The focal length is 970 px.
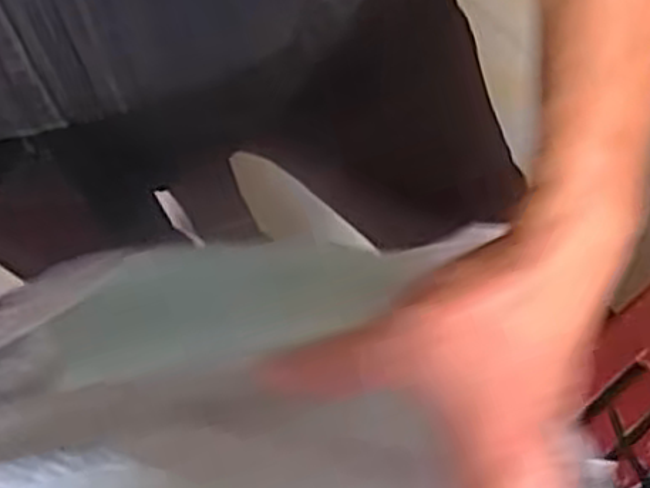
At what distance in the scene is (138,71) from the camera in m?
0.297

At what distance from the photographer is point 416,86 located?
66.7 cm

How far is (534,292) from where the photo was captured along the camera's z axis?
32.6cm

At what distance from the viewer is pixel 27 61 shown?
0.903 ft

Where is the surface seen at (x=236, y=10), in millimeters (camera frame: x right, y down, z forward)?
(-23, -65, 286)

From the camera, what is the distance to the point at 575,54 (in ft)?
1.104

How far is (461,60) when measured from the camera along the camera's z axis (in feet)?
2.381

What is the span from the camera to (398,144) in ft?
2.141

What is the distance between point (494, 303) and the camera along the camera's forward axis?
328mm

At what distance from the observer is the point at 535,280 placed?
32.5cm
